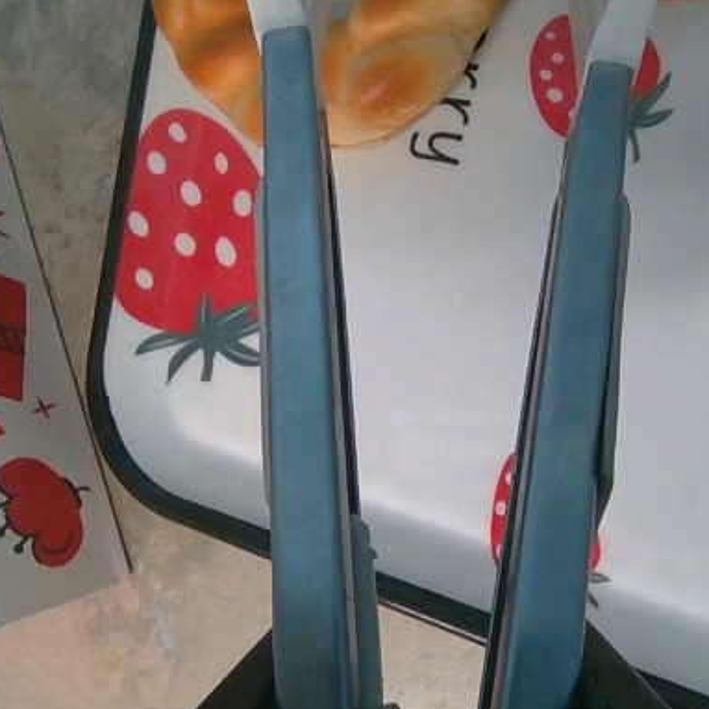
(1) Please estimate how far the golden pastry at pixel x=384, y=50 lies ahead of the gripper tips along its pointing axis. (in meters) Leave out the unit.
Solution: 0.140
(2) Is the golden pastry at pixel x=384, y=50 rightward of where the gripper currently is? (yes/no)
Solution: No
